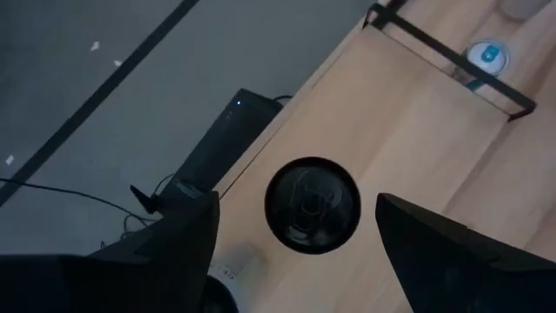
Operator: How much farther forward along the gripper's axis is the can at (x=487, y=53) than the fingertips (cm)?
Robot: Roughly 27.5 centimeters ahead of the tips.
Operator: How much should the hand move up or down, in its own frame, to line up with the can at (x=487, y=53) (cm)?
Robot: You'd move 6.1 centimeters up.
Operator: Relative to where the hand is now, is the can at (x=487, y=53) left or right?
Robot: Right, that's it.
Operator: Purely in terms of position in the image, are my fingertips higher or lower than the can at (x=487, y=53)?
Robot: In the image, the fingertips appear lower than the can at (x=487, y=53).
